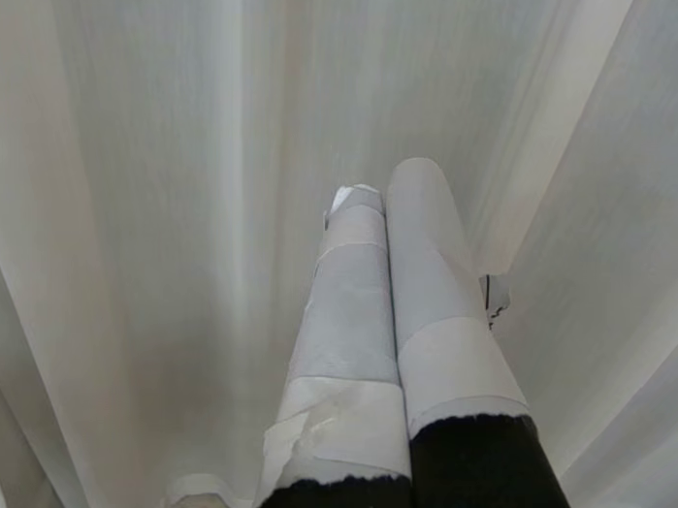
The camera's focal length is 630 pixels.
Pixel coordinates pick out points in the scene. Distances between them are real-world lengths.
what is distance between the spot at pixel 308,96 and the spot at pixel 590,70 Answer: 11.5 cm
For my depth test, please say which of the spot at pixel 630,400 and the curtain at 98,181 is the farther object. Answer: The spot at pixel 630,400
Is the separation between the spot at pixel 308,96 and the camera under 10 cm? (yes/no) Answer: No
how far away is the spot at pixel 466,78 from the camera in this shot Answer: 26.2 cm
Checking: how far is the spot at pixel 425,50 from my camera right now? Answer: 25.3 cm
depth of the spot at pixel 604,398 Answer: 39.4 cm
What's the distance to the spot at pixel 590,70 from the camera position? Answer: 25.0 cm
